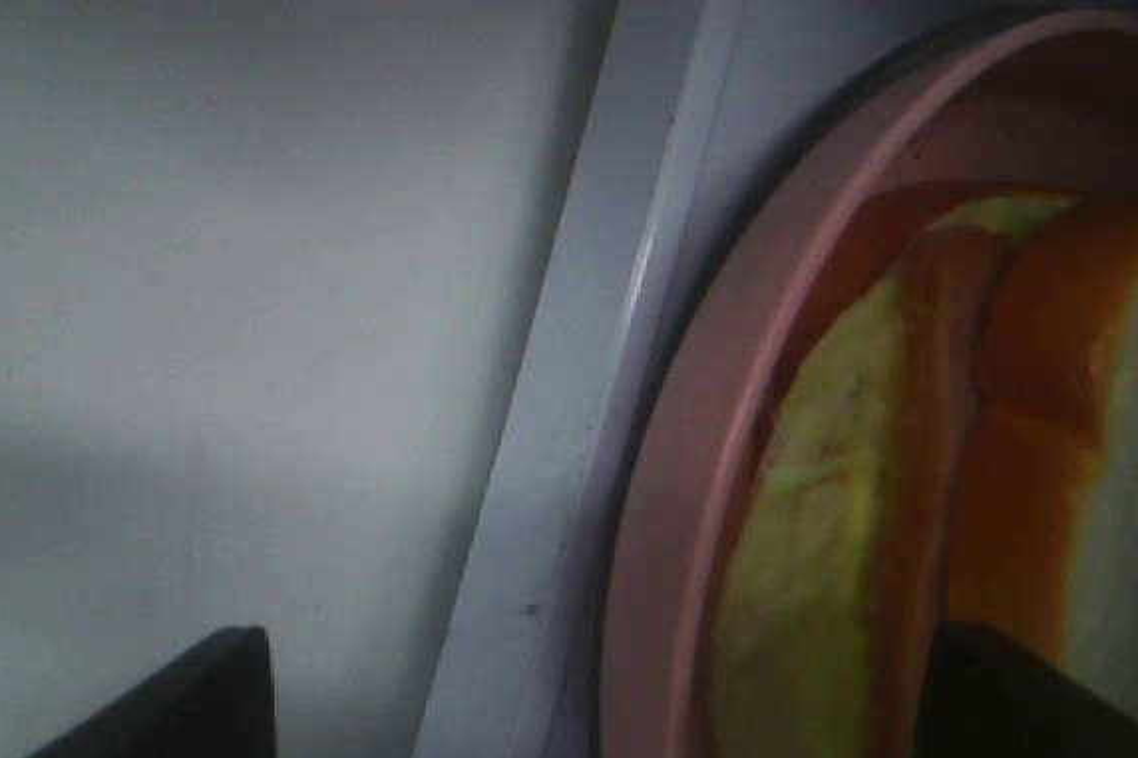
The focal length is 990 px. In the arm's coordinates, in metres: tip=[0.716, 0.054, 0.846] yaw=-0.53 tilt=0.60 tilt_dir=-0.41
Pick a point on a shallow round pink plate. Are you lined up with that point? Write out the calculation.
Shallow round pink plate: at (1087, 100)
Going straight down, the gripper lands at: (321, 481)
Error right in the image ≈ 0.139 m
Error up in the image ≈ 0.072 m
Image right, in the arm's axes = (cos(yaw), sin(yaw)) = (cos(-0.53), sin(-0.53)) = (0.863, -0.506)
Image up, in the arm's axes = (-sin(yaw), cos(yaw)) = (0.506, 0.863)
Move = error right × image right + error up × image up = 0.139 × (0.863, -0.506) + 0.072 × (0.506, 0.863) = (0.156, -0.008) m
Target = tip + move = (0.716, 0.054) + (0.156, -0.008) = (0.872, 0.046) m
Length of the move = √(0.156² + (-0.008)²) = 0.156 m
Lined up (within 0.02 m)? 0.156 ≥ 0.02, so no
